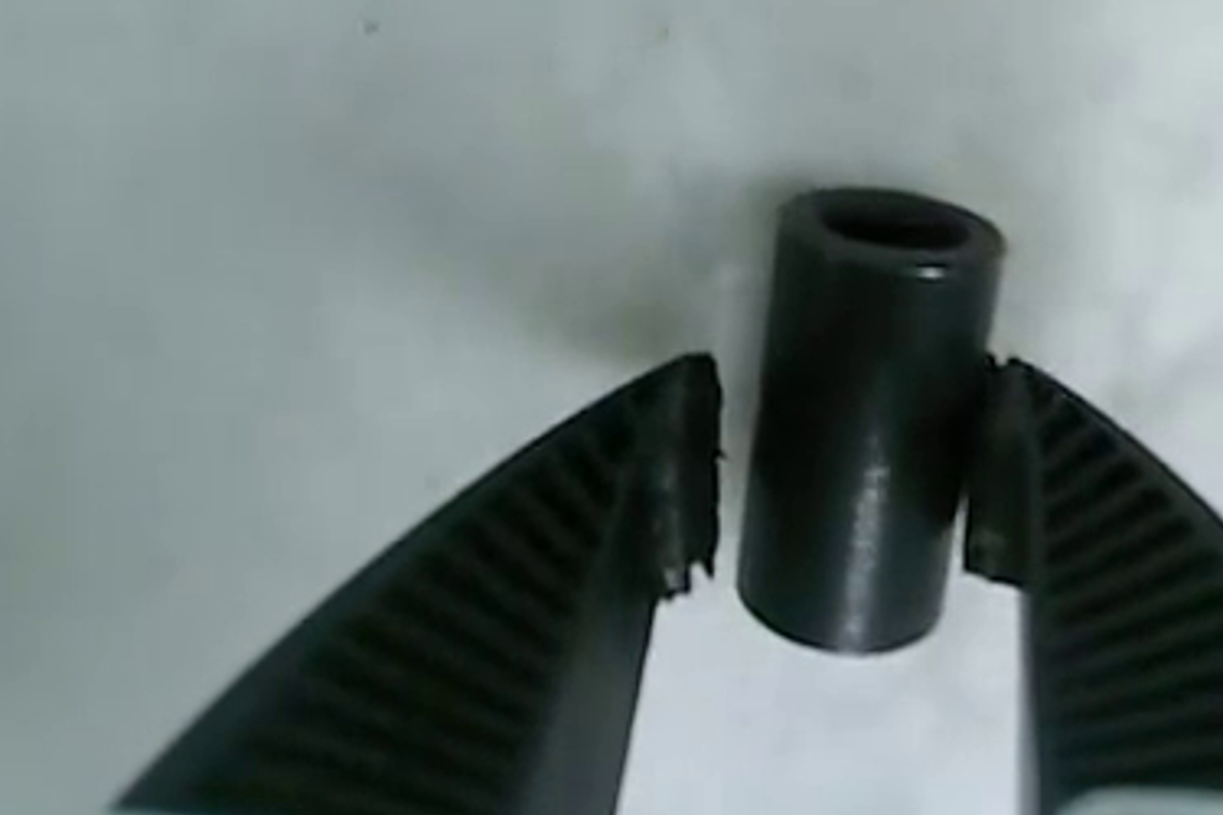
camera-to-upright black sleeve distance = 4.6 inches
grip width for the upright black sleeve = 0.7 inches
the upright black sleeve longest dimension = 1.6 inches
